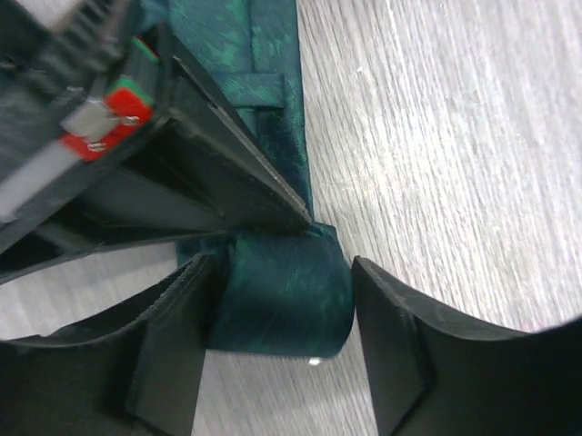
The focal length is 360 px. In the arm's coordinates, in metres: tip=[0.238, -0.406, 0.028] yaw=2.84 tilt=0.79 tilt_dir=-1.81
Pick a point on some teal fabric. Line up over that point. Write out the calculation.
Teal fabric: at (287, 300)
Spot straight below the gripper: (283, 263)
Offset right in the picture ~ 0.004 m
Offset up in the picture ~ -0.006 m
Picture right, in the arm's axes = (cos(yaw), sin(yaw)) = (cos(2.84), sin(2.84)) = (-0.955, 0.297)
Picture up, in the arm's axes = (-sin(yaw), cos(yaw)) = (-0.297, -0.955)
Move = offset right * picture right + offset up * picture up = 0.004 * (-0.955, 0.297) + (-0.006) * (-0.297, -0.955) = (-0.002, 0.007) m
New position = tip + move = (0.238, -0.406) + (-0.002, 0.007) = (0.236, -0.399) m
Distance to move = sqrt((-0.002)**2 + 0.007**2) = 0.007 m
Lined up already (within 0.02 m)? 0.007 < 0.02, so yes
